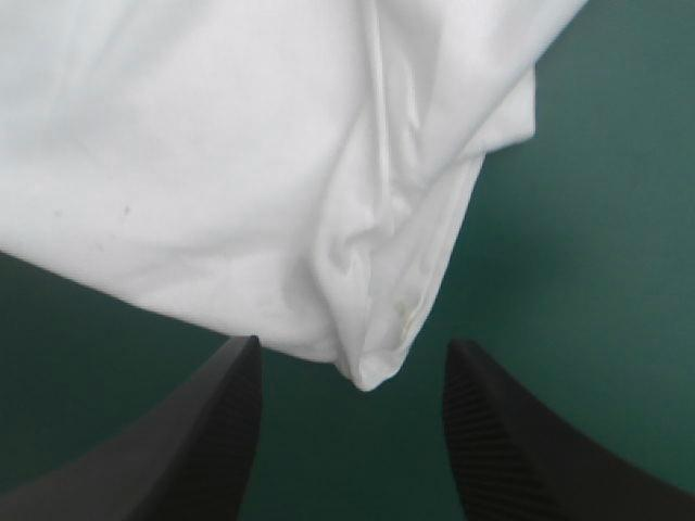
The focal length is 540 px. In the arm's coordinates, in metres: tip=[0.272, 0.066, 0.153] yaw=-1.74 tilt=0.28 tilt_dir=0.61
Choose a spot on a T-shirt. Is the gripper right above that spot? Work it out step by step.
T-shirt: pixel (242, 167)
Going straight down, the gripper lands at: (387, 298)
Offset right in the picture ≈ -0.053 m
Offset up in the picture ≈ 0.044 m
Picture right, in the arm's axes = (cos(yaw), sin(yaw)) = (cos(-1.74), sin(-1.74)) = (-0.168, -0.986)
Picture up, in the arm's axes = (-sin(yaw), cos(yaw)) = (0.986, -0.168)
Move = offset right · picture right + offset up · picture up = -0.053 · (-0.168, -0.986) + 0.044 · (0.986, -0.168) = (0.052, 0.045) m
Target = tip + move = (0.272, 0.066) + (0.052, 0.045) = (0.324, 0.111) m
Distance to move = √(0.052² + 0.045²) = 0.069 m
Lined up (within 0.02 m)? 0.069 ≥ 0.02, so no
